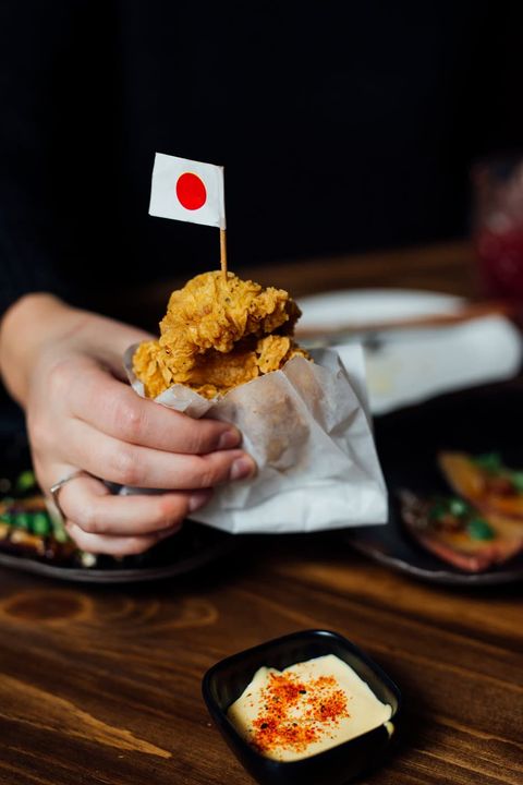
Q: Estimate the wooden toothpick's real width, not how big it looks in the image.
A: 0.2 centimetres.
Q: Please, the length of the creamy yellow sauce?
A: 5.6 centimetres.
